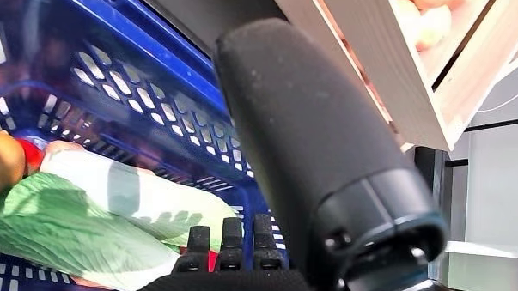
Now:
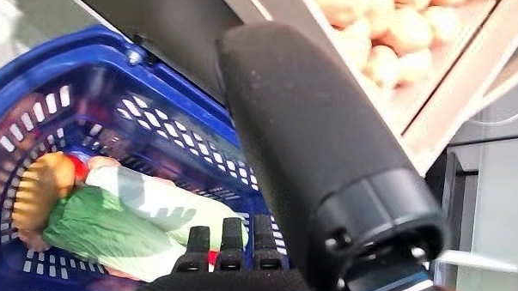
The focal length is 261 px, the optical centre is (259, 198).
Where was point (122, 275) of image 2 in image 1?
[93, 285]
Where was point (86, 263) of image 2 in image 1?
[47, 271]
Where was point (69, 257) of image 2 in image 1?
[25, 265]
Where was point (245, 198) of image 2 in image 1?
[239, 188]
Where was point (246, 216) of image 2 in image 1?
[240, 209]
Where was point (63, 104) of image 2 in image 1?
out of view
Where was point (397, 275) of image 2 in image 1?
on the gripper
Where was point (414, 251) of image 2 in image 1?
on the gripper
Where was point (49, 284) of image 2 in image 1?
out of view
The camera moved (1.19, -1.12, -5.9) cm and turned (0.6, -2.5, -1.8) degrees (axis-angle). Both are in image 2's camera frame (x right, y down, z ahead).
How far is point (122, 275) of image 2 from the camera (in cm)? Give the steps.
Same point in image 1: (93, 285)
Lens distortion: small
Without the rotation = (93, 285) rotated by (-0.6, 2.5, 1.8) degrees = (105, 281)
Parallax in x = 105 - 122 = -17 px
Pixels from centre = 105 - 259 = -154 px
Depth = (focal length * move right - pixels from centre * move ahead) / parallax = (261 * 1.19 - (-154) * (-5.9)) / (-17) = (310.59 - 908.6) / (-17) = -598.01 / (-17) = 35.2 cm
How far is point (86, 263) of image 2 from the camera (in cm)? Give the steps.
Same point in image 1: (47, 271)
Lens distortion: small
Without the rotation = (47, 271) rotated by (-0.6, 2.5, 1.8) degrees = (63, 265)
Parallax in x = 63 - 86 = -23 px
Pixels from centre = 63 - 259 = -196 px
Depth = (focal length * move right - pixels from centre * move ahead) / parallax = (261 * 1.19 - (-196) * (-5.9)) / (-23) = (310.59 - 1156.4) / (-23) = -845.81 / (-23) = 36.8 cm
